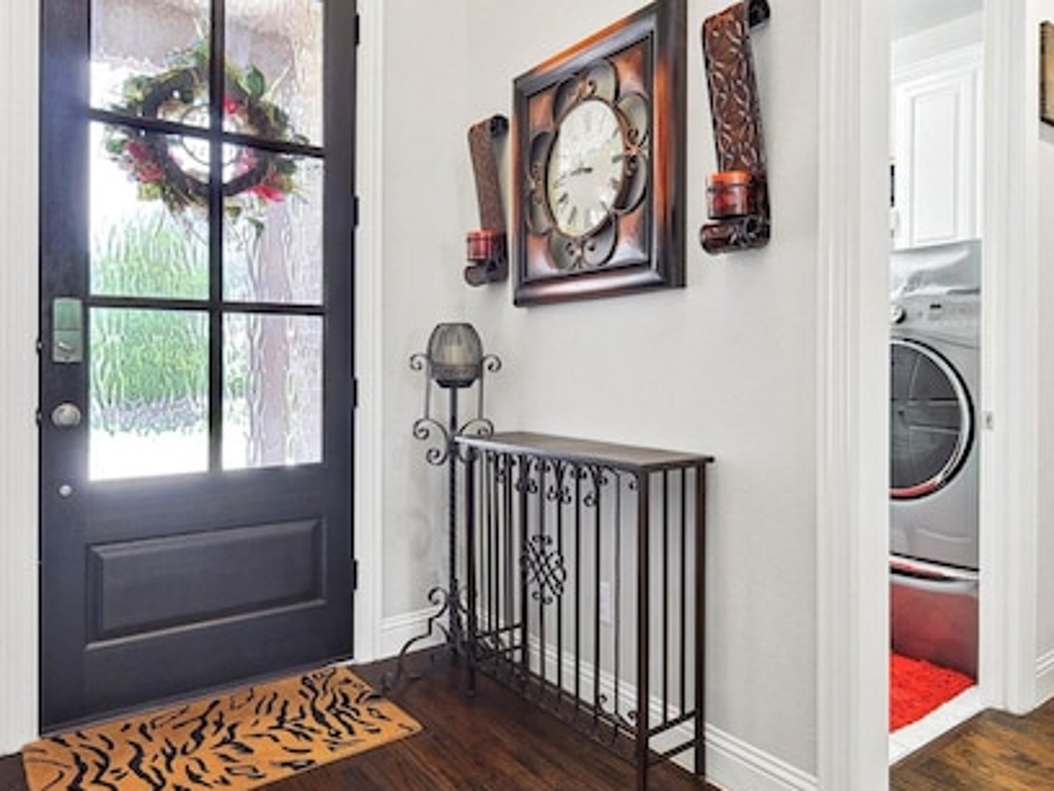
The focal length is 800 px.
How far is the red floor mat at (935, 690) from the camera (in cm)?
250.2
